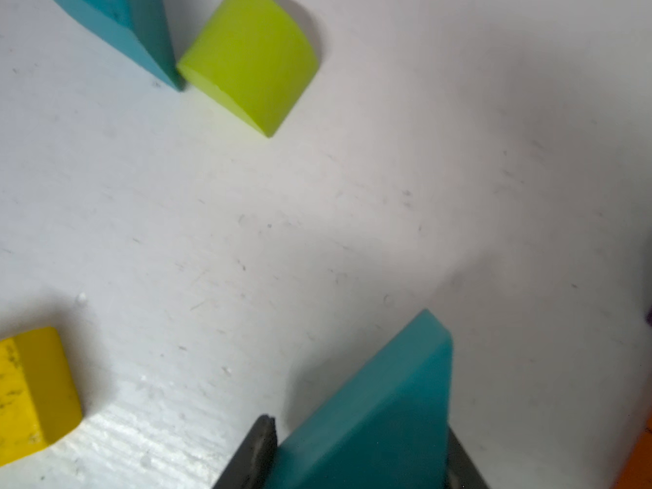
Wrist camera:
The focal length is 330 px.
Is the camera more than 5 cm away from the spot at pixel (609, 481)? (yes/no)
Yes.
